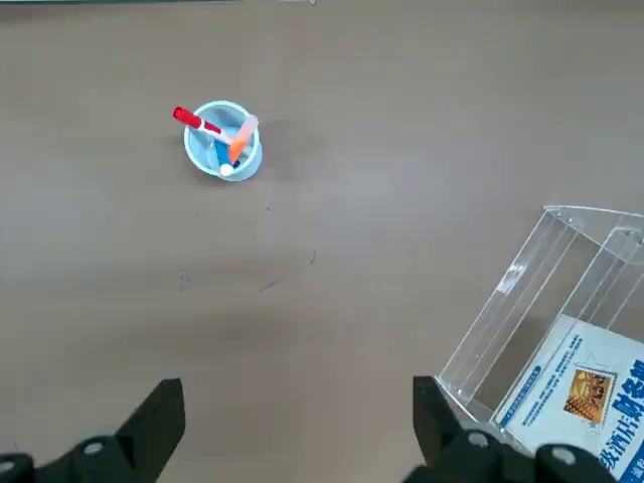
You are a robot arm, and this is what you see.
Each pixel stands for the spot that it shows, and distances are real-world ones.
<question>How far does the point at column 77, row 245 sit from the point at column 165, row 128?</question>
<answer>The direct distance between the point at column 165, row 128 and the point at column 77, row 245 works out to 214 mm.</answer>
<question>What is the true 3D distance from the point at column 437, row 178 to the point at column 463, row 52?</question>
<answer>The 3D distance between the point at column 437, row 178 and the point at column 463, row 52 comes to 189 mm.</answer>
<question>How far is the point at column 77, row 245 from where the picture was taken?</question>
<answer>The point at column 77, row 245 is at a depth of 566 mm.</answer>
<question>Give the depth of the point at column 437, row 178 relative to the camera.</question>
<answer>In this image, the depth of the point at column 437, row 178 is roughly 582 mm.</answer>
<question>Depth to the point at column 348, row 64, please.</question>
<answer>The point at column 348, row 64 is at a depth of 567 mm.</answer>
<question>From the point at column 348, row 64, how far is the point at column 508, row 198?</question>
<answer>Taking depth into account, the point at column 348, row 64 and the point at column 508, row 198 are 312 mm apart.</answer>
<question>Looking at this photo, what's the depth of the point at column 165, row 128?</question>
<answer>Along the camera's viewing axis, the point at column 165, row 128 is 563 mm out.</answer>
